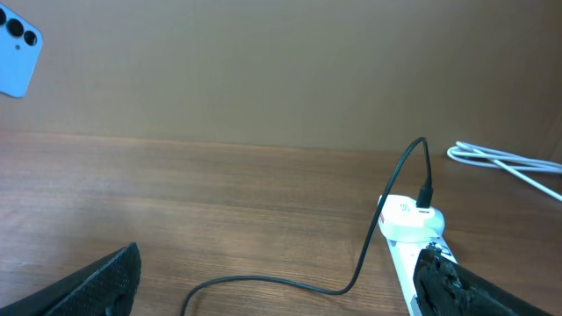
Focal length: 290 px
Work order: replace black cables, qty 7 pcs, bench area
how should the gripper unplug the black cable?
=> Grip the plug, not the cord
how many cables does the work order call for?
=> The work order calls for 7 pcs.
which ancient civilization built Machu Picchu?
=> The Inca
Is the distance from the camera to the point at 413,228 greater than the distance to the point at 216,25?
=> no
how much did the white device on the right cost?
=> I can't tell its price from a photo.
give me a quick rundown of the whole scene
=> A brown wood-look surface meets a plain beige-grey wall. A black cable runs across it and plugs into a white device on the right, with a white cord behind it and part of a light blue phone-like object at the top left. Dark gripper fingers show at both lower corners.
